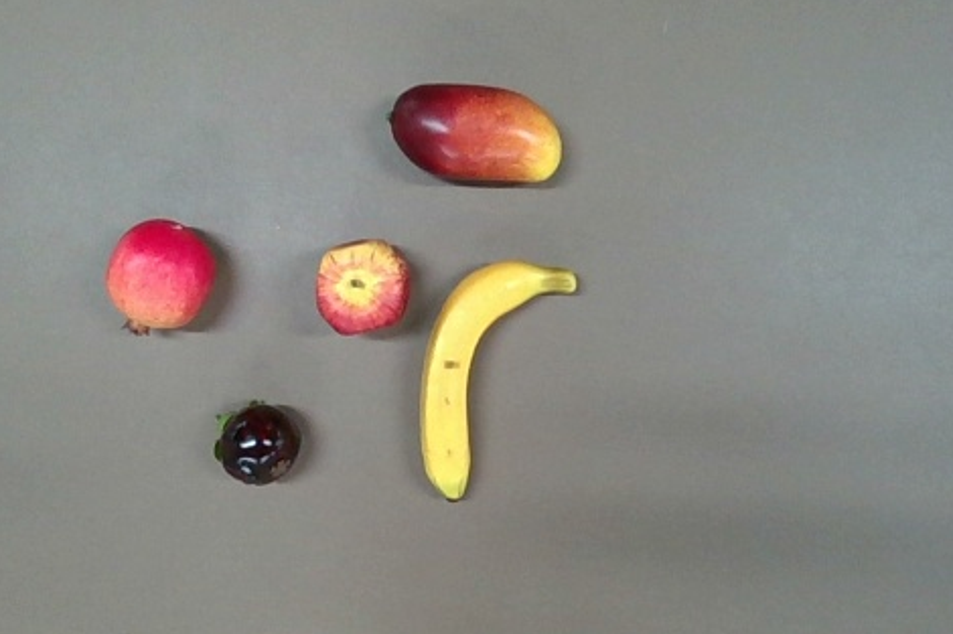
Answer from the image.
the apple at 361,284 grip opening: 6 centimetres
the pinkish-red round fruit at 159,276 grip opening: 8 centimetres
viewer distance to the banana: 56 centimetres
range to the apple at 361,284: 54 centimetres
